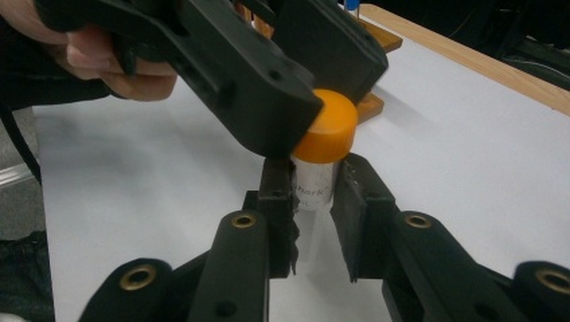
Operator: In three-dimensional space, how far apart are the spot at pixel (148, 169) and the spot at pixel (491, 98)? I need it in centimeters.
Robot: 39.1cm.
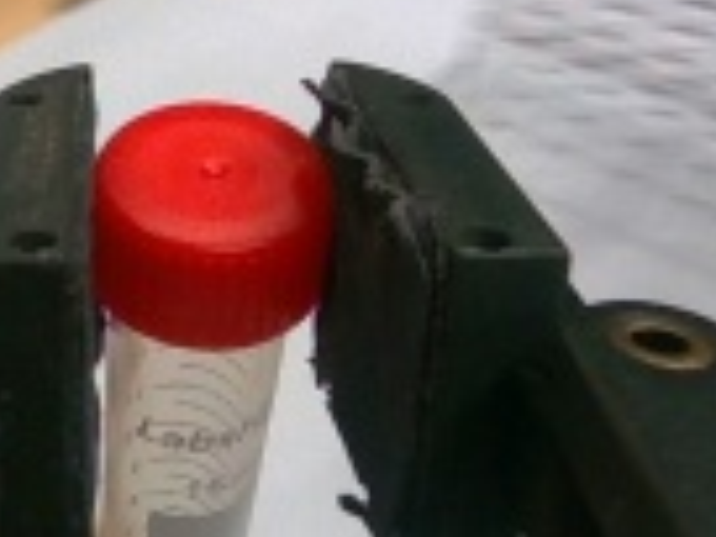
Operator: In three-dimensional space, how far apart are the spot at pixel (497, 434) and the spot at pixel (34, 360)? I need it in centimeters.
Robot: 3.2cm.
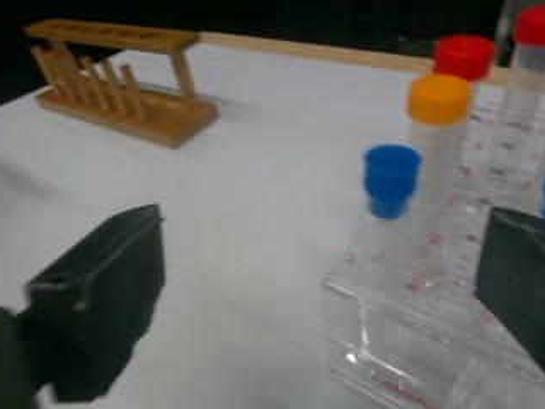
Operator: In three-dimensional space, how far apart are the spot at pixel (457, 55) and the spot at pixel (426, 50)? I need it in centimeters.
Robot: 209.5cm.
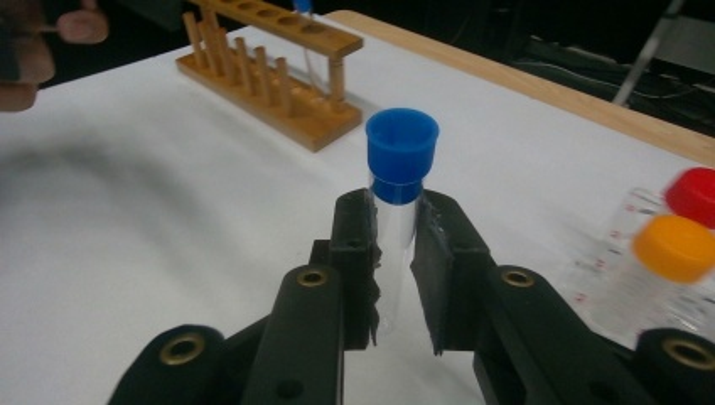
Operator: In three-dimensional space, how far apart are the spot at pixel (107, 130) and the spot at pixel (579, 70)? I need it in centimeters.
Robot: 202.0cm.
